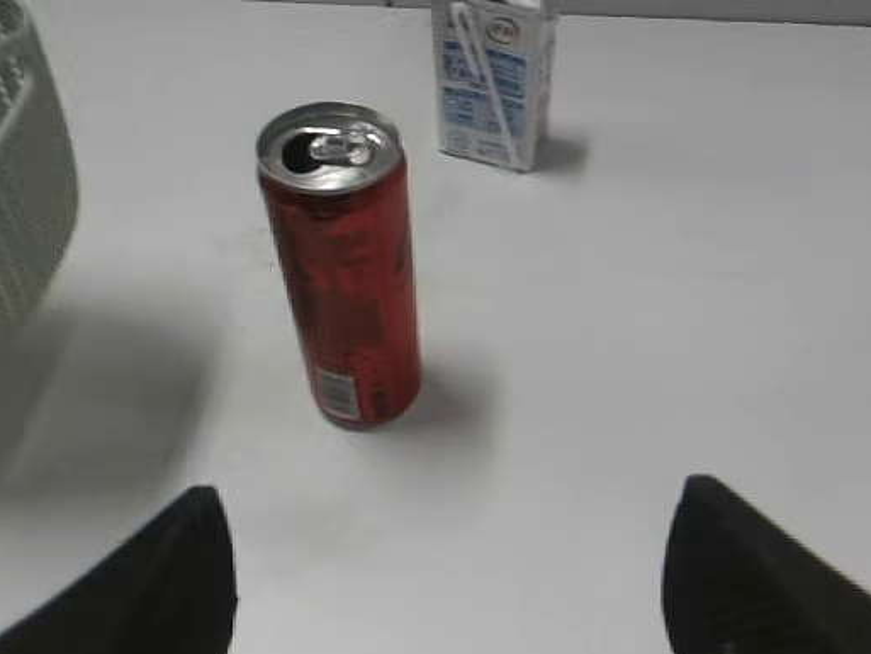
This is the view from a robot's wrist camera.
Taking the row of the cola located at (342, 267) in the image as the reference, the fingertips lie below it.
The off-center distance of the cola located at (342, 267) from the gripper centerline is 1.5 in to the left.
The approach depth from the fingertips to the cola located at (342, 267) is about 7.9 in.
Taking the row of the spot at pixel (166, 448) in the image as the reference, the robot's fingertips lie below it.
